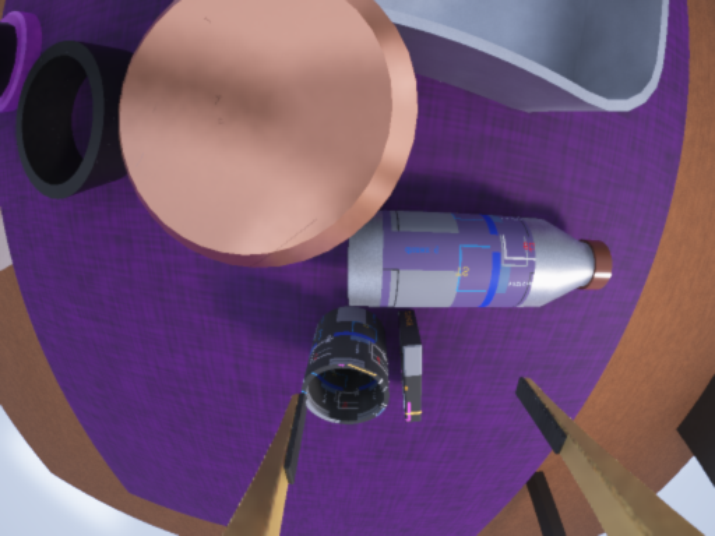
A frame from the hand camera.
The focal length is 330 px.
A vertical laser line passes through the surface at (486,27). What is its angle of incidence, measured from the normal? about 0 degrees
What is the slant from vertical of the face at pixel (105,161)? about 0 degrees
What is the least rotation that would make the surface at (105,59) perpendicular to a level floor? about 0 degrees
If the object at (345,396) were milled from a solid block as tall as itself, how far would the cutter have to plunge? about 5 centimetres
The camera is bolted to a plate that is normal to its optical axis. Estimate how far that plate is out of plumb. about 66 degrees
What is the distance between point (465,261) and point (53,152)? about 26 centimetres
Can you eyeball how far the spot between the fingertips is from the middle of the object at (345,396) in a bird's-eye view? about 6 centimetres
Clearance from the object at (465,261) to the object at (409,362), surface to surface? about 2 centimetres
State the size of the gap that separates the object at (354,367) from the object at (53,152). about 16 centimetres
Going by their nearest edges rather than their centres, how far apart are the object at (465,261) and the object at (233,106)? about 2 centimetres
